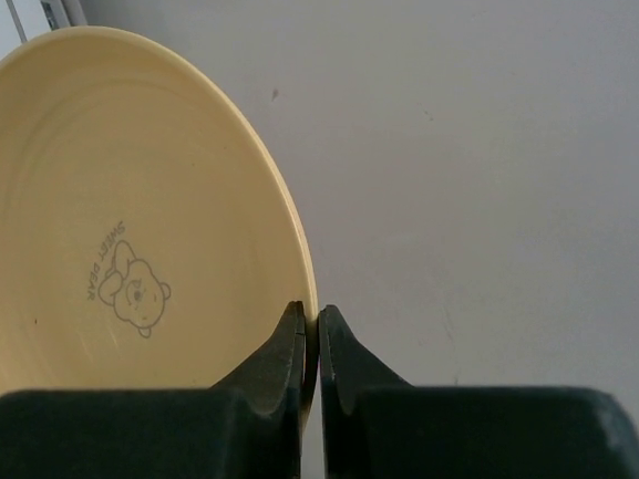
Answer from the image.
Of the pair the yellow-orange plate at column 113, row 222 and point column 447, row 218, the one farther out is point column 447, row 218.
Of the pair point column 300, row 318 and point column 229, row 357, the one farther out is point column 229, row 357.
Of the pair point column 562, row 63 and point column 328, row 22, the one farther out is point column 328, row 22.
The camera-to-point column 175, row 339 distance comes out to 17.5 cm.
